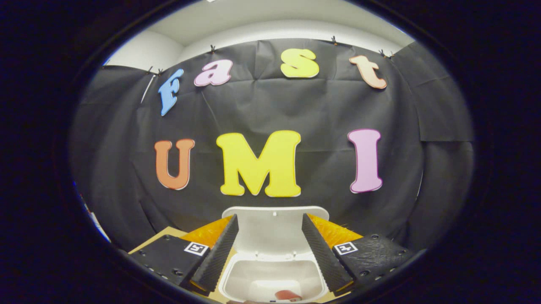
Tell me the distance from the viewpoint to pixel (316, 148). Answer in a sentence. Pixel (316, 148) sits 50.1 centimetres from the camera.
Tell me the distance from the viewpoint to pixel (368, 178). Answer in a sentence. Pixel (368, 178) sits 44.9 centimetres from the camera.
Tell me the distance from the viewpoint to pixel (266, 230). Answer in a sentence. Pixel (266, 230) sits 20.9 centimetres from the camera.
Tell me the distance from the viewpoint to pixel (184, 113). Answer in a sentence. Pixel (184, 113) sits 55.3 centimetres from the camera.
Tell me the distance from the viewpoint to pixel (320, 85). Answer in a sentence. Pixel (320, 85) sits 49.3 centimetres from the camera.
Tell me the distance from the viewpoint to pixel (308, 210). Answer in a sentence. Pixel (308, 210) sits 19.3 centimetres from the camera.
